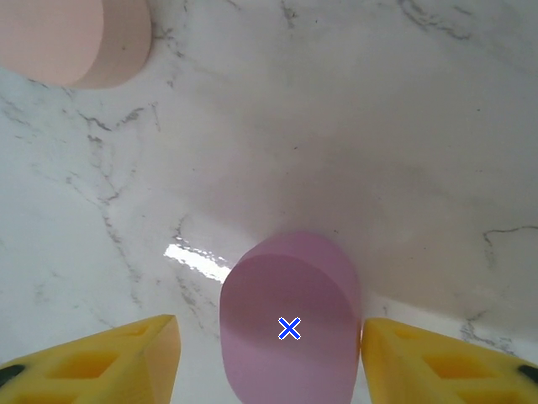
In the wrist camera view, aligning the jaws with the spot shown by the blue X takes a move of 5mm to the right and 3mm up.
